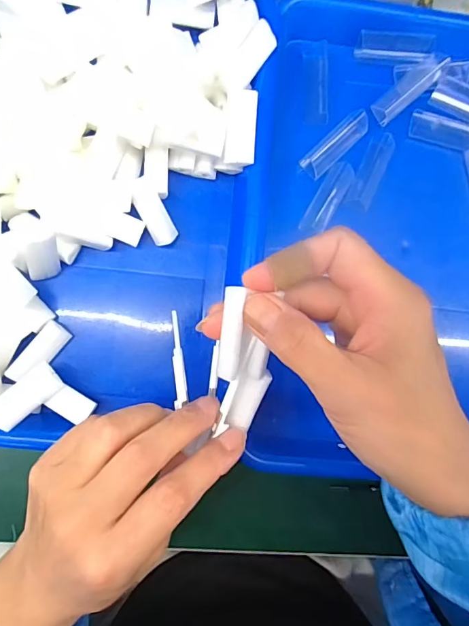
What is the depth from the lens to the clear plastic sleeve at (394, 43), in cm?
30.7
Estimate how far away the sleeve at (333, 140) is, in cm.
31.0
